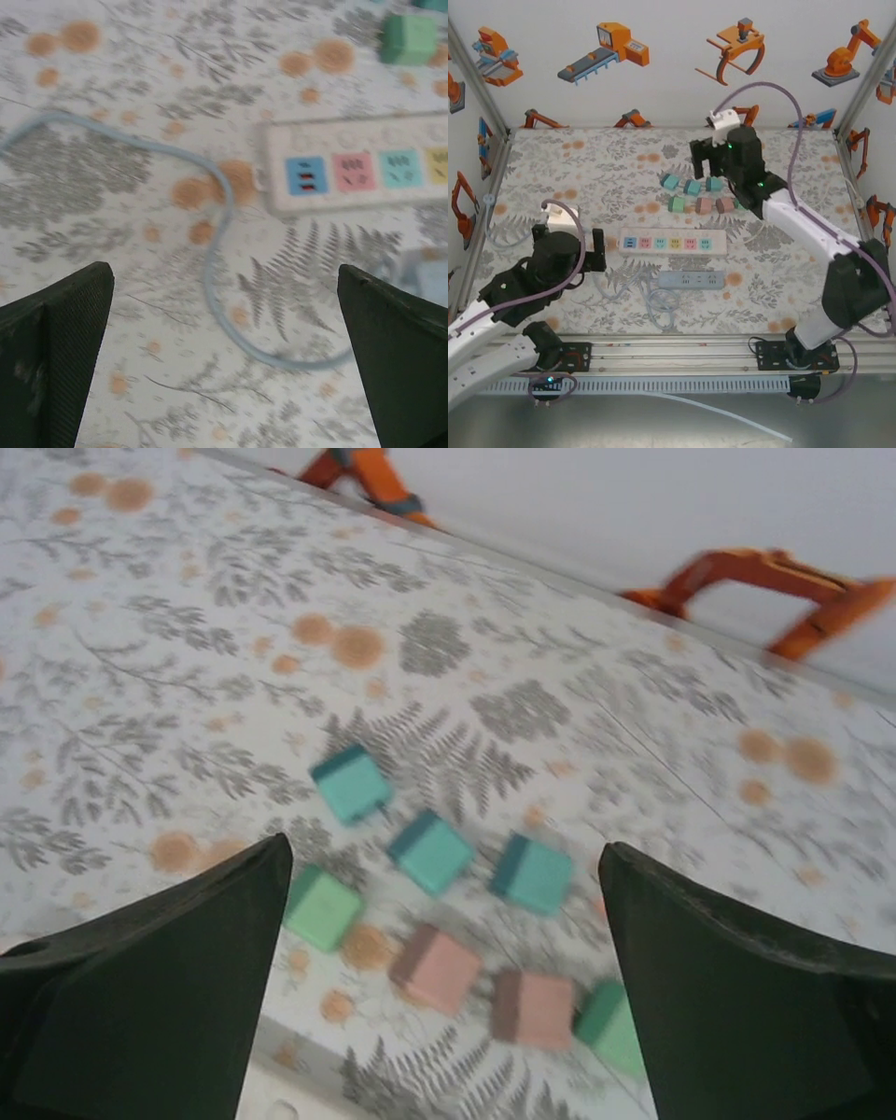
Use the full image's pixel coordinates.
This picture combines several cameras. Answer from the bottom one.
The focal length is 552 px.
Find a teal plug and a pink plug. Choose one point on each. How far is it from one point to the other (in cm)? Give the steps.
Teal plug: pixel (430, 853), depth ≈ 35.5 cm
Pink plug: pixel (441, 966), depth ≈ 33.2 cm
Offset across the image ≈ 6.6 cm
Depth offset = 35.5 - 33.2 = 2.3 cm
Total distance = √(offset across the image² + depth offset²) = √(6.6² + 2.3²) = 7.0 cm
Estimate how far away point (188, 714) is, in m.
0.414
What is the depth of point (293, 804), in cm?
39.2
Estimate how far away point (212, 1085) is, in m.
0.102
